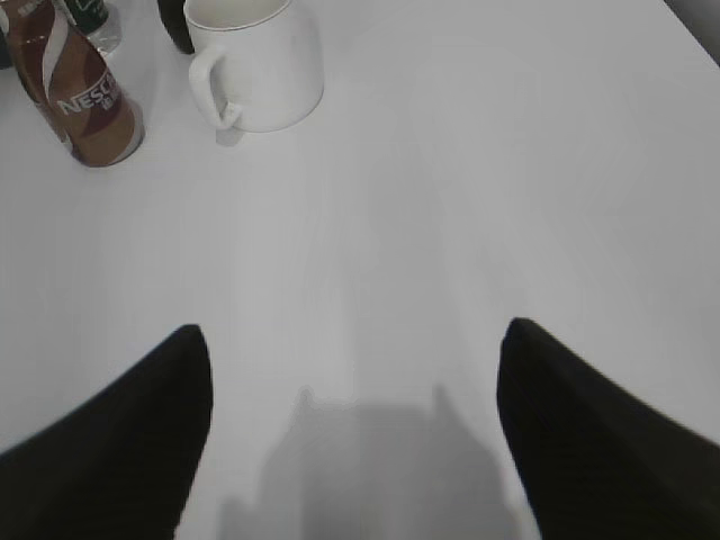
**Checking: how far is pixel (522, 125) from pixel (537, 97)?
(a) 0.8 cm
(b) 2.9 cm
(c) 5.5 cm
(d) 1.6 cm**
b

**How much extra depth does pixel (522, 125) have over pixel (434, 468)?
(a) 8.0 cm
(b) 4.0 cm
(c) 5.6 cm
(d) 11.3 cm**
d

**Guess how far pixel (294, 356) is from the lens.
(a) 3.5 cm
(b) 7.2 cm
(c) 14.8 cm
(d) 30.7 cm**
d

**Along the viewing direction, how far away is pixel (388, 485)?
(a) 26.4 cm
(b) 13.2 cm**
a

**Range to pixel (257, 505)?
(a) 26.6 cm
(b) 53.3 cm**
a

**When you look at this picture and think about how far things are from the camera, which would you say is nearer, pixel (537, 97) or pixel (93, 512)?
(a) pixel (93, 512)
(b) pixel (537, 97)**
a

